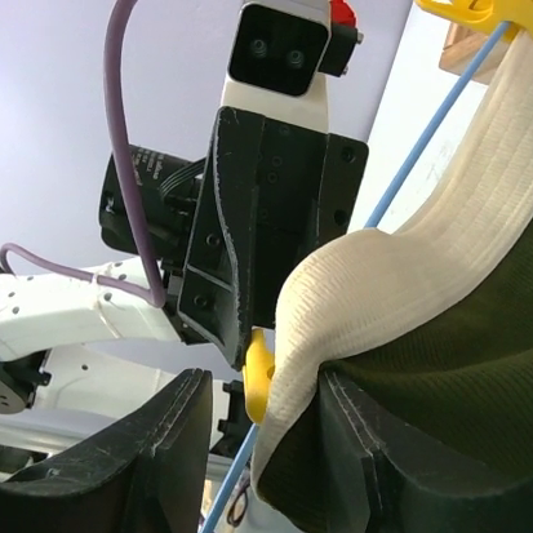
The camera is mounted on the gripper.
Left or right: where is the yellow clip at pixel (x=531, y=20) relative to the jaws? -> right
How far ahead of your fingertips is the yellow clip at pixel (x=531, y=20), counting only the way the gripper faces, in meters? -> Looks like 0.118 m.
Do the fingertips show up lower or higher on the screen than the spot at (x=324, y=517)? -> The fingertips are higher in the shot.
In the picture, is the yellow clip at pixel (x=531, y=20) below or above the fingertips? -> In the picture, the yellow clip at pixel (x=531, y=20) is above the fingertips.
